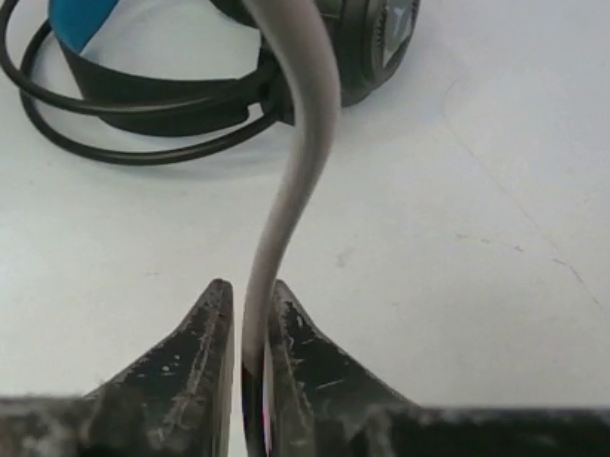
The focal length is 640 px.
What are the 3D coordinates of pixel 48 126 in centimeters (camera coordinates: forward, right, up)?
(31.4, -13.1, 5.2)

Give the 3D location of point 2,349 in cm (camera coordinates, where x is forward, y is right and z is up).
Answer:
(24.1, -11.9, -4.7)

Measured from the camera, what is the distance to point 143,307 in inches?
10.32

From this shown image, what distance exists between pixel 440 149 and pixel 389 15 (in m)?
0.078

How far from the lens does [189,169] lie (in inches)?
12.48

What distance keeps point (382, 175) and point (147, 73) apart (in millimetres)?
147

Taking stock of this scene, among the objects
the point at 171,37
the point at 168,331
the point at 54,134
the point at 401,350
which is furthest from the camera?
the point at 171,37

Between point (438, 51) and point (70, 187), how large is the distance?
0.249m

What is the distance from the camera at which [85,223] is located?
28.6 centimetres

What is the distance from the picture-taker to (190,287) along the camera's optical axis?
27.3cm

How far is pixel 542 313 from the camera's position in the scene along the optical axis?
292 mm

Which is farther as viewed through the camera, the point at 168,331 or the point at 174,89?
the point at 174,89

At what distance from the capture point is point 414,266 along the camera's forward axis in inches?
11.76

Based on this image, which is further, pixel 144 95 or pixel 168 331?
pixel 144 95

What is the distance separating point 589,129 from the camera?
0.385 metres

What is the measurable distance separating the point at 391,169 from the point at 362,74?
0.168ft

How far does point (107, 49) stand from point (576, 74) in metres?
0.294

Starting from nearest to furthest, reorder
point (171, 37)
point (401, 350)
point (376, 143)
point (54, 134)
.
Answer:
point (401, 350)
point (54, 134)
point (376, 143)
point (171, 37)

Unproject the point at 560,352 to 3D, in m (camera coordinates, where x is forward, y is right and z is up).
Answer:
(0.280, 0.107, -0.052)

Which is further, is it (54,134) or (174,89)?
(54,134)

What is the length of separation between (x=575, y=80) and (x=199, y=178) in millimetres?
255

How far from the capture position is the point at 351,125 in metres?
0.358

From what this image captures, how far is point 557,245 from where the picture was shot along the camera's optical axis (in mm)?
320
